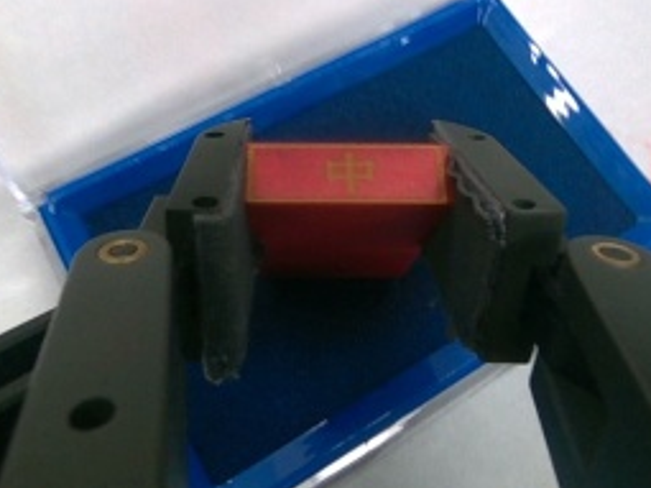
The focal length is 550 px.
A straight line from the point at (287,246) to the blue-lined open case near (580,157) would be 8.3cm long.
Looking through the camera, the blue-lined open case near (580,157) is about 14.1cm away.
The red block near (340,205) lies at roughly 9.5cm from the camera.
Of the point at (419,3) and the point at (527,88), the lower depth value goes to the point at (527,88).
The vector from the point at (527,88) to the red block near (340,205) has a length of 8.0cm.
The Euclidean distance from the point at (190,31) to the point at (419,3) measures 7.1cm.
